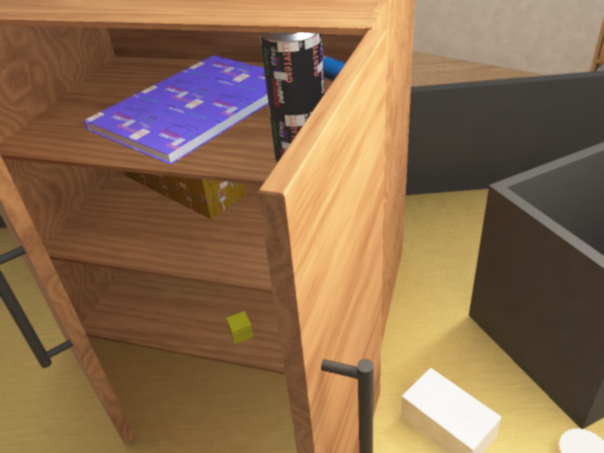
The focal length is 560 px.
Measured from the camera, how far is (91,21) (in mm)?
483

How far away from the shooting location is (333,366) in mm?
377

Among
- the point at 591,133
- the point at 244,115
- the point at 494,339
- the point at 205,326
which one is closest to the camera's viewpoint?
the point at 244,115

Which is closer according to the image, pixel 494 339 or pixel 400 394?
pixel 400 394

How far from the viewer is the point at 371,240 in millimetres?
483

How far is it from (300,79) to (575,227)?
0.474 metres

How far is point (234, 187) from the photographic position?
758 mm

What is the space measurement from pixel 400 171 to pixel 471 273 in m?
0.224

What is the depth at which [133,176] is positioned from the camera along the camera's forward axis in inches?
32.58

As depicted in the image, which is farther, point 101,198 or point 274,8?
point 101,198

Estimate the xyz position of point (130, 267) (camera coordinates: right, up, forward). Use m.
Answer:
(-0.208, -0.050, 0.683)

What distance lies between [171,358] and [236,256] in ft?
0.627

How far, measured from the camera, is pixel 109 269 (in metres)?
0.872

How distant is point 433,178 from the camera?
1053 millimetres

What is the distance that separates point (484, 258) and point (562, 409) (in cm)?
19.5

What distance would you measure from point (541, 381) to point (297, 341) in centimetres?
47.4

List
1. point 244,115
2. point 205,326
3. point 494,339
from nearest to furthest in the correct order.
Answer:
1. point 244,115
2. point 494,339
3. point 205,326

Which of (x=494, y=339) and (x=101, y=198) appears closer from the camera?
(x=494, y=339)

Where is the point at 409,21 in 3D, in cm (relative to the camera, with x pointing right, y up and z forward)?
(12.0, 23.0, 63.2)

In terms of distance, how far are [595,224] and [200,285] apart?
0.573m

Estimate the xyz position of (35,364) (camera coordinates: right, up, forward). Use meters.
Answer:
(-0.366, -0.190, 0.775)

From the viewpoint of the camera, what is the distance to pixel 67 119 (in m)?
0.675

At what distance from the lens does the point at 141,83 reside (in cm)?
74.2
